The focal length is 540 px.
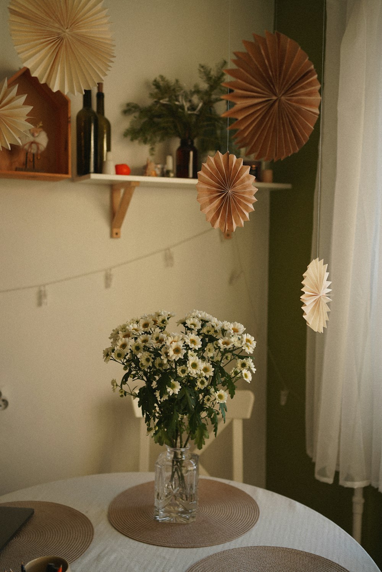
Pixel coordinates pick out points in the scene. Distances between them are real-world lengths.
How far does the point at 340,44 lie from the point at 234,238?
99 cm

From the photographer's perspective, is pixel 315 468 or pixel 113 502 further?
pixel 315 468

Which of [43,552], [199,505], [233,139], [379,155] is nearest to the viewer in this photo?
[43,552]

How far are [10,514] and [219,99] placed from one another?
75.4 inches

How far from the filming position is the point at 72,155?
2312 millimetres

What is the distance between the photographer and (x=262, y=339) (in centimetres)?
284

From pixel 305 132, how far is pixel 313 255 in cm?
94

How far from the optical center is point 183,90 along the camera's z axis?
8.21 ft

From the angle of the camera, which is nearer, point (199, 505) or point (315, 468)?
point (199, 505)

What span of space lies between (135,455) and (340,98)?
70.6 inches

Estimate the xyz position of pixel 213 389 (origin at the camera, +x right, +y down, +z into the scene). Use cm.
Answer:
(6, 28, 149)

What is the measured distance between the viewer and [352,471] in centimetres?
210

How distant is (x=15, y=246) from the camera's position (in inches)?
88.6

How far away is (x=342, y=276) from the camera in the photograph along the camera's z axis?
7.02ft

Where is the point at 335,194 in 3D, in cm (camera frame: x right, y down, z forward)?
(58, -37, 218)

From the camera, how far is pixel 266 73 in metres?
1.38

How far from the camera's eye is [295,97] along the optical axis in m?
1.41

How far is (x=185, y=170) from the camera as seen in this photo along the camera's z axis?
244 centimetres

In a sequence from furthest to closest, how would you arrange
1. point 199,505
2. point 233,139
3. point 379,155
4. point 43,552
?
point 233,139 → point 379,155 → point 199,505 → point 43,552

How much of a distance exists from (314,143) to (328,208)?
15.0 inches

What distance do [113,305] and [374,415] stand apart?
3.91ft

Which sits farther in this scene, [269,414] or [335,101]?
[269,414]

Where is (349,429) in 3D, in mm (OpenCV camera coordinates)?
(616, 558, 2117)
